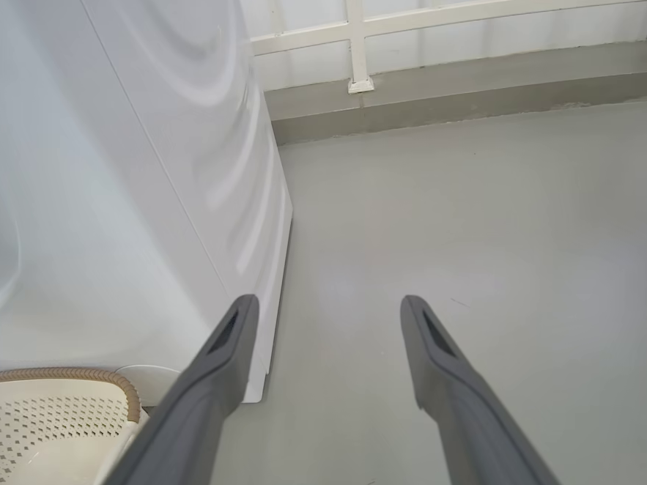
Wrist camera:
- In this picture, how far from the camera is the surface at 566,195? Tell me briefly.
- Looks like 25.3 in.
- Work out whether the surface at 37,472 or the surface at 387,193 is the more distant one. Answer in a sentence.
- I'd go with the surface at 387,193.
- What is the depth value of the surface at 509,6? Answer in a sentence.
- I'd say 33.5 in.
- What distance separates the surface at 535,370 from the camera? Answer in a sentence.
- The surface at 535,370 sits about 16.9 in away.
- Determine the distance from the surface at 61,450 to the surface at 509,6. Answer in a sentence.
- I'd say 47.5 in.
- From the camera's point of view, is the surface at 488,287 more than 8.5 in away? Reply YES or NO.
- YES.
